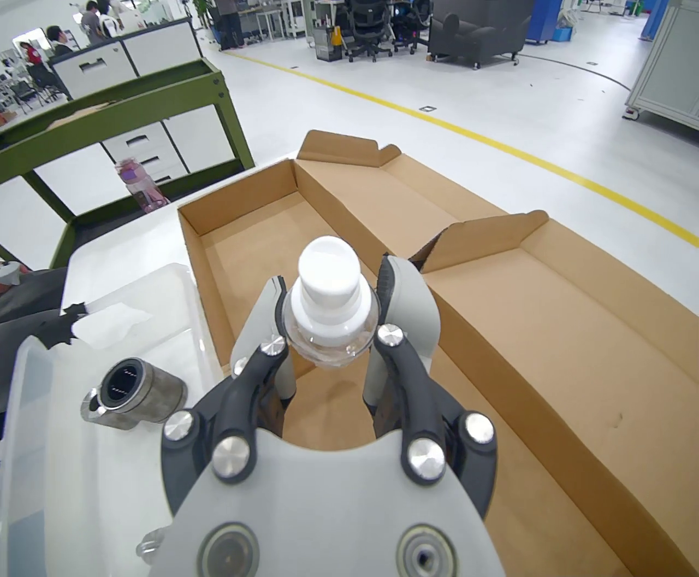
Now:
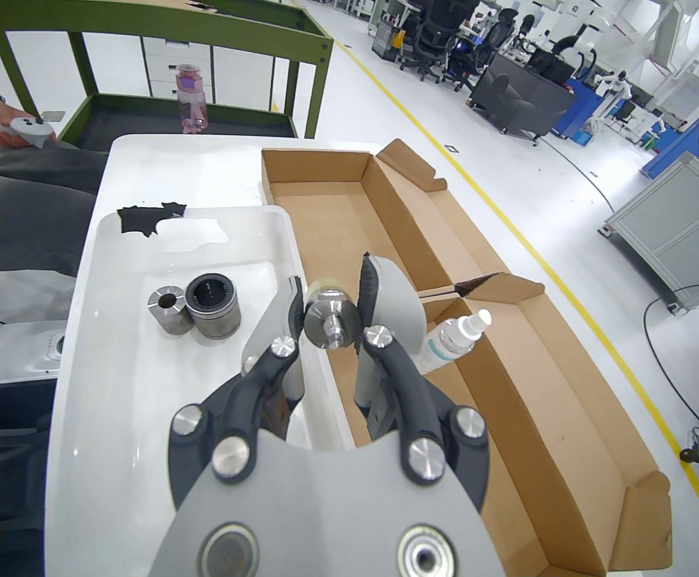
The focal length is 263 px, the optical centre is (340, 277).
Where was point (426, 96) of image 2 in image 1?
[384, 73]
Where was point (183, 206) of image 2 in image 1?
[82, 304]
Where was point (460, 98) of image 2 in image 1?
[419, 57]
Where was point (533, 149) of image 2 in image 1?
[515, 69]
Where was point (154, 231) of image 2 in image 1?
[73, 337]
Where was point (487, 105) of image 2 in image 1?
[448, 50]
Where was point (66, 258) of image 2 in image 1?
hidden
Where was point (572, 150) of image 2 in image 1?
[558, 50]
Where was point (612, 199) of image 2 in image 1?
[623, 79]
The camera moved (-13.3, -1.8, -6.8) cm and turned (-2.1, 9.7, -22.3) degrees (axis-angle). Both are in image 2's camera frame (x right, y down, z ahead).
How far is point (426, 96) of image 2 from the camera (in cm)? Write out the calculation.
Match in image 1: (384, 73)
Lens distortion: too large to triangulate
Depth ≈ 312.7 cm
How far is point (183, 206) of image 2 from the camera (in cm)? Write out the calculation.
Match in image 1: (82, 304)
Lens distortion: too large to triangulate
Depth ≈ 28.6 cm
